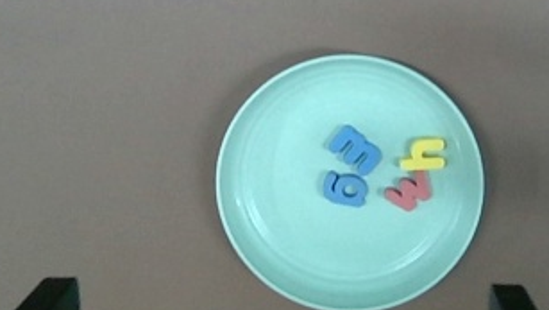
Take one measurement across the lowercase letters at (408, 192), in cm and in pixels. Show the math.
Real span ≈ 3.3 cm
Opposite edges: (392, 204), (428, 180)
Span in pixels = sqrt((428 - 392)^2 + (204 - 180)^2) = 43 px
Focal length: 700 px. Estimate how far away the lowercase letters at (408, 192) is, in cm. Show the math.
Depth = focal length * real span / span in pixels = 700 * 3.3 / 43 = 53.7 cm
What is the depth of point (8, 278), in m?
0.561
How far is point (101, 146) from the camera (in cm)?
54.4
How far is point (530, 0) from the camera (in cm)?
52.0
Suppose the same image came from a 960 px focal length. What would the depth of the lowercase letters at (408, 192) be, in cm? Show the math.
Depth = focal length * real span / span in pixels = 960 * 3.3 / 43 = 73.7 cm
